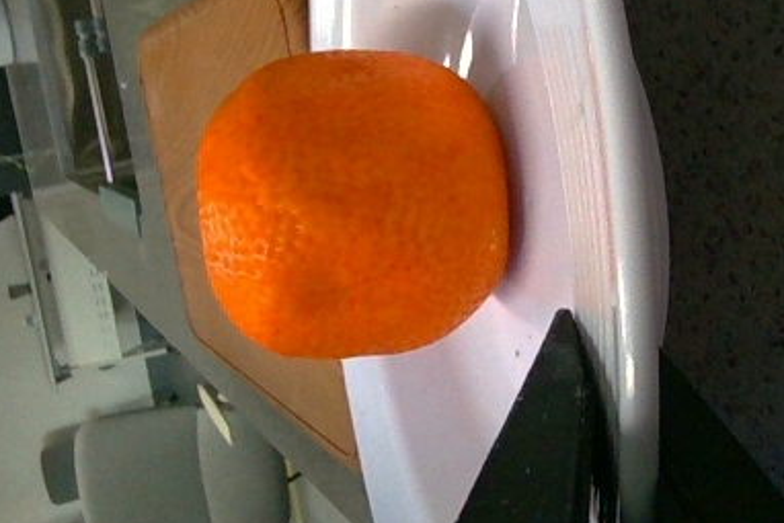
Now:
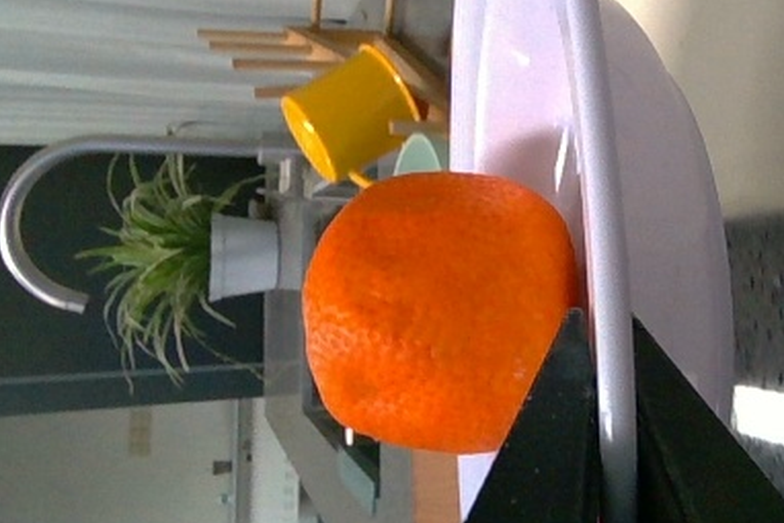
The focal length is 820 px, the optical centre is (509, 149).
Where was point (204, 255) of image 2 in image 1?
out of view
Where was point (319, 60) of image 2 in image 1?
out of view
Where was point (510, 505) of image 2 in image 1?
on the gripper
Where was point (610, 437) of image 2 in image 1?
on the gripper
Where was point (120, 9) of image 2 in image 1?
out of view
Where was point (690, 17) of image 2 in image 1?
out of view
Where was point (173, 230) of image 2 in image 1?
out of view
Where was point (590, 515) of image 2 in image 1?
on the gripper
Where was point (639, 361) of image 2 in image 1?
on the gripper
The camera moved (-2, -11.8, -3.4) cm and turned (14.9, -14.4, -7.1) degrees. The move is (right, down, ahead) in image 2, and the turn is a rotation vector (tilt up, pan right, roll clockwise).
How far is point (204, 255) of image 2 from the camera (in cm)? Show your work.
Match in image 1: out of view, so can't triangulate
Depth by eye ~ 149.6 cm
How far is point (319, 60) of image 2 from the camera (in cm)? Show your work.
Match in image 1: out of view, so can't triangulate
Depth by eye ~ 62.6 cm
